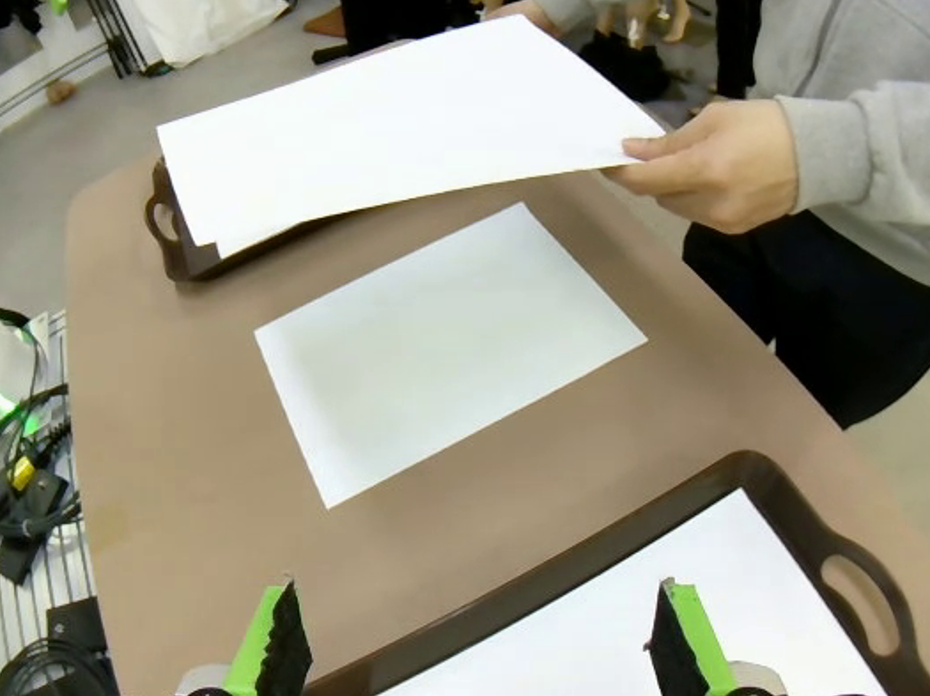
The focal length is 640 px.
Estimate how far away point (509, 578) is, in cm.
43.0
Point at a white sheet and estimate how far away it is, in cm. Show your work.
Location: (459, 333)
Edge pixels: (289, 421), (581, 269)
Apparent size = sqrt((581 - 289)^2 + (421 - 269)^2) = 329 px
True size: about 29.4 cm
Distance from the camera = focal length * true size / apparent size = 640 * 29.4 / 329 = 57.2 cm
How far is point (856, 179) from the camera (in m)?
0.327
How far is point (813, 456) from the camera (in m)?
0.446
